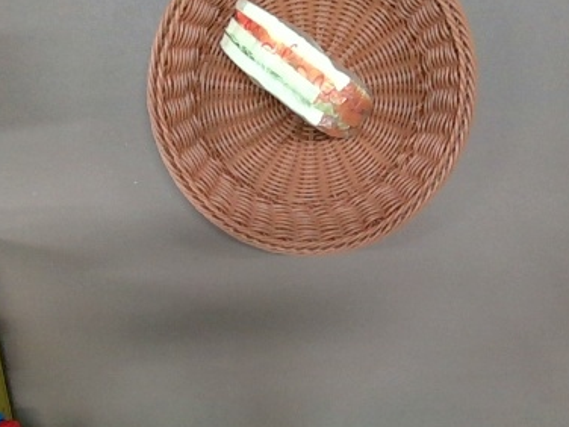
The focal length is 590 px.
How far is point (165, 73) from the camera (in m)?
0.519
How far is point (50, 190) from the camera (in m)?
0.601
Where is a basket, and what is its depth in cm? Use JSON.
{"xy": [245, 188], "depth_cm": 59.1}
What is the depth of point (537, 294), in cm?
65.8
